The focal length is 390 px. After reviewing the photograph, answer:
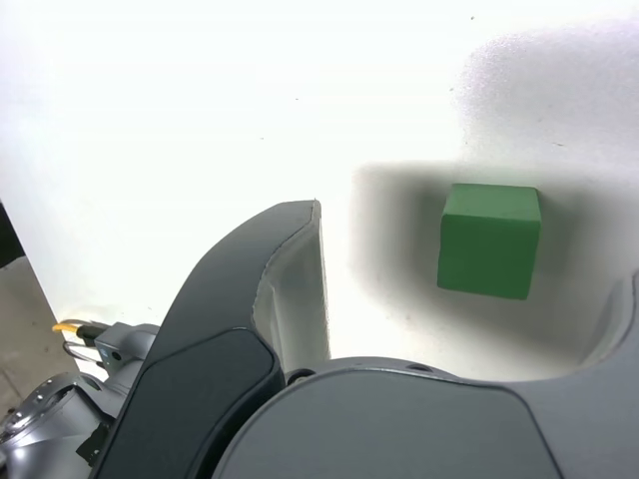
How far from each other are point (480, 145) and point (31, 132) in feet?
1.095

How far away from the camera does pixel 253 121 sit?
0.751ft

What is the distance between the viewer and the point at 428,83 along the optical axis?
18.4cm

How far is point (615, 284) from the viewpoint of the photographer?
0.191 m

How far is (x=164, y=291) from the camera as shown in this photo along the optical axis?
339 mm

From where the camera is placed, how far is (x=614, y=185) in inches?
6.83

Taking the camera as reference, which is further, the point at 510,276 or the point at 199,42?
the point at 199,42

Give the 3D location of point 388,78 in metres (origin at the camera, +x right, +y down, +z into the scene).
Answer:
(0.035, -0.079, 0.189)

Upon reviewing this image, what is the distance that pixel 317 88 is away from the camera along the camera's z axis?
0.674 feet

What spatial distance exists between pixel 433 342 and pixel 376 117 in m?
0.147

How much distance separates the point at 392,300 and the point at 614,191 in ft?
0.426

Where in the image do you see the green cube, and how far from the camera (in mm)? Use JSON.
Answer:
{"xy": [489, 240], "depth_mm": 168}

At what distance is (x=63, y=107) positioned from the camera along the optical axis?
28.3 cm

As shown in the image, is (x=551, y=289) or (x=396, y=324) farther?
(x=396, y=324)

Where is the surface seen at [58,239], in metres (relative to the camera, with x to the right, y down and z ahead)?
(-0.244, -0.001, 0.366)

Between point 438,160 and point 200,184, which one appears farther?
point 200,184

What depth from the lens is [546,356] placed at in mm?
226

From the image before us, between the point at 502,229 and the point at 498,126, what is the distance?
0.171 feet
